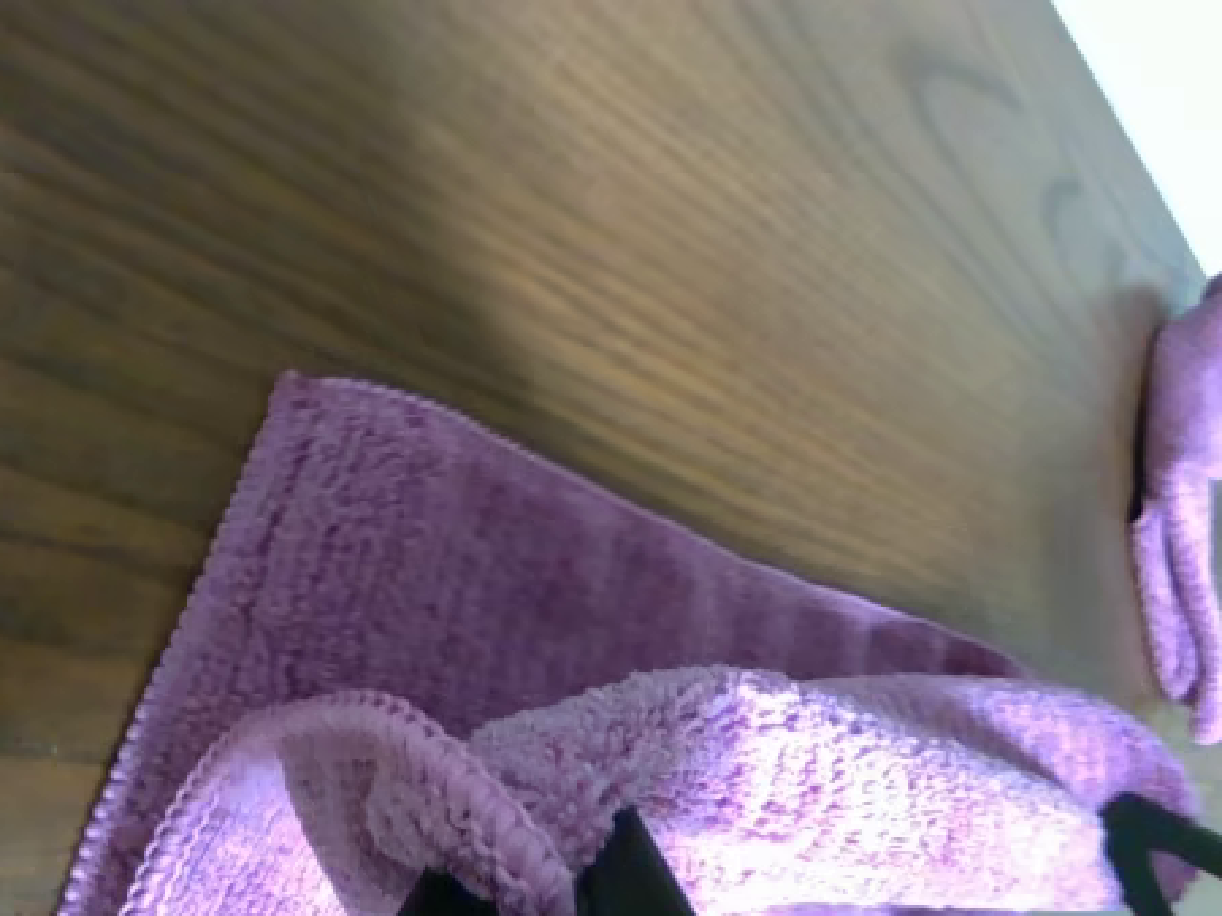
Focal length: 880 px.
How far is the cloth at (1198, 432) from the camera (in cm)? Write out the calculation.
True size ≈ 24.3 cm
Edge pixels: (1177, 698), (1211, 279)
Size in pixels = √((1211 - 1177)² + (698 - 279)²) = 420 px
Distance from the camera = focal length × true size / size in pixels = 880 × 24.3 / 420 = 50.9 cm
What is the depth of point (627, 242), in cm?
19.5
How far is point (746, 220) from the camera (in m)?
0.23
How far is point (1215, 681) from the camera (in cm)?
48.3
